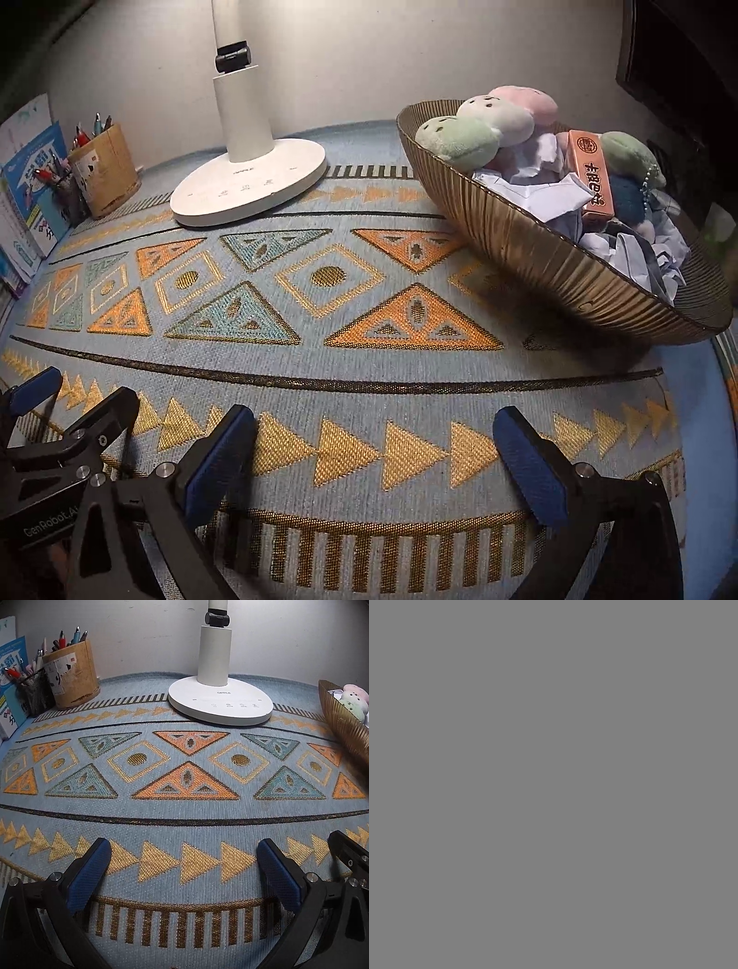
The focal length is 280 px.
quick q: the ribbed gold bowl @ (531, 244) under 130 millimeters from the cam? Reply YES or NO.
YES
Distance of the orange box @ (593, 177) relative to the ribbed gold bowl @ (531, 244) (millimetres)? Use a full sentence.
The real-world distance between the ribbed gold bowl @ (531, 244) and the orange box @ (593, 177) is approximately 78 millimeters.
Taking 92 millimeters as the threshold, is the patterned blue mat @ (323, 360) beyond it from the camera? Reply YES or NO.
YES
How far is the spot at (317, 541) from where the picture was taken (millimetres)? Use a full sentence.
The spot at (317, 541) appears at a camera distance of 84 millimeters.
